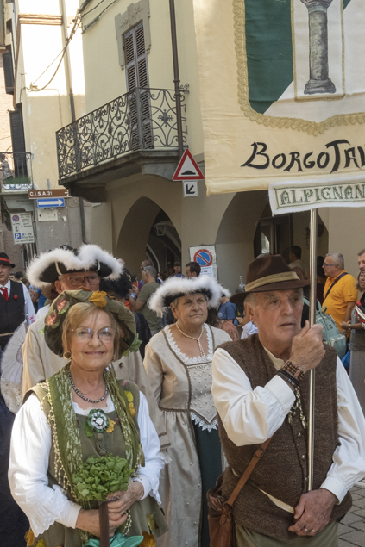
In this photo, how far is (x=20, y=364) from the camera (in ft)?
16.8

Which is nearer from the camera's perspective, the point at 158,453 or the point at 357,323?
the point at 158,453

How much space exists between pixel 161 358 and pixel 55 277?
85 centimetres

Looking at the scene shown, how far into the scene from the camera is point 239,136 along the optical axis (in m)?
2.94

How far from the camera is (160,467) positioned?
3000mm

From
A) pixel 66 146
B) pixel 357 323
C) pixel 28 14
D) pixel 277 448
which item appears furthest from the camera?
pixel 28 14

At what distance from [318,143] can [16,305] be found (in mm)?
6444

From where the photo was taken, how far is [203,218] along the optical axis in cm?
1387

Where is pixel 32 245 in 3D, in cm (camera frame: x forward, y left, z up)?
(2540, 490, 85)

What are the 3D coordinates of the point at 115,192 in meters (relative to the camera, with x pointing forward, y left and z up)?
(17.90, 1.54, 1.83)

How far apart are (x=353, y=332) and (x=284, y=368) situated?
5.57 metres

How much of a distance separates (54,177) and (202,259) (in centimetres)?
1246

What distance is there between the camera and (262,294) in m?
2.75

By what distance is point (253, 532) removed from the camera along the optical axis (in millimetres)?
2667

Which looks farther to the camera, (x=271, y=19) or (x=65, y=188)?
(x=65, y=188)

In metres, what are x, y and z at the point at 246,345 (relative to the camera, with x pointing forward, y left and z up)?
(2.83, -0.24, -0.27)

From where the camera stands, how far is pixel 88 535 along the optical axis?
275cm

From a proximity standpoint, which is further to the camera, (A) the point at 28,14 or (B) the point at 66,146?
(A) the point at 28,14

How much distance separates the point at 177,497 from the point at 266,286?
1825 mm

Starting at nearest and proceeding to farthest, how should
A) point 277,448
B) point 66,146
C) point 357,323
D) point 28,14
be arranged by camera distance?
point 277,448 → point 357,323 → point 66,146 → point 28,14

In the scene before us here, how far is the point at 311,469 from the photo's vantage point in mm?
2640

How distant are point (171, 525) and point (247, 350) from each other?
5.52 ft

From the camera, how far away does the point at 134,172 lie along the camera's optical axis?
15676mm
